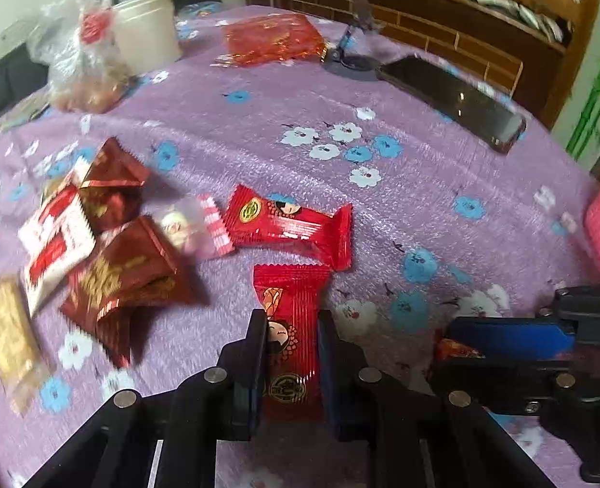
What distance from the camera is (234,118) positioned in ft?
0.732

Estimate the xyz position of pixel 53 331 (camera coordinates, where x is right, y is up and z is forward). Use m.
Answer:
(-0.141, -0.049, 0.121)

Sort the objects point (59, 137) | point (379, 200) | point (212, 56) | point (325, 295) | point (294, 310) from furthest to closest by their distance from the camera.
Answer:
point (212, 56) > point (59, 137) > point (379, 200) > point (325, 295) > point (294, 310)

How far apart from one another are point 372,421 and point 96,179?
6.98 inches

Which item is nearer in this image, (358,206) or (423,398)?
(423,398)

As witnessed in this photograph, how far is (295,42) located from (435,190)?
0.247m

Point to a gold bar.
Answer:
(12,335)

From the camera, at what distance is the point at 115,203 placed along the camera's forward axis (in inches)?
5.95

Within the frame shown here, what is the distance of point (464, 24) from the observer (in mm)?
573

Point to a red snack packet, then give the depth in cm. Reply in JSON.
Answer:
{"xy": [291, 320], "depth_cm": 11.6}

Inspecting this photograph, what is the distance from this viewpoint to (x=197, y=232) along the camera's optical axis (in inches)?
5.77

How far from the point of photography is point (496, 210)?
17.4 centimetres

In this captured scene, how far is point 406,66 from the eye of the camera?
275mm

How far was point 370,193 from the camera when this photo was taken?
17.8cm

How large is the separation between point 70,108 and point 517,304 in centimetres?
43.4

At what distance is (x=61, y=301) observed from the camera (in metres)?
0.131

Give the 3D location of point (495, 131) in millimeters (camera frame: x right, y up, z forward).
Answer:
(185, 106, 221)

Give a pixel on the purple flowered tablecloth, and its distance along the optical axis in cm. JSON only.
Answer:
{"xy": [414, 185], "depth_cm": 18.3}

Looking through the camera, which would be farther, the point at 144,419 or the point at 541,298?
the point at 541,298

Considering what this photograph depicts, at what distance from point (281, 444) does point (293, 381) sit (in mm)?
31
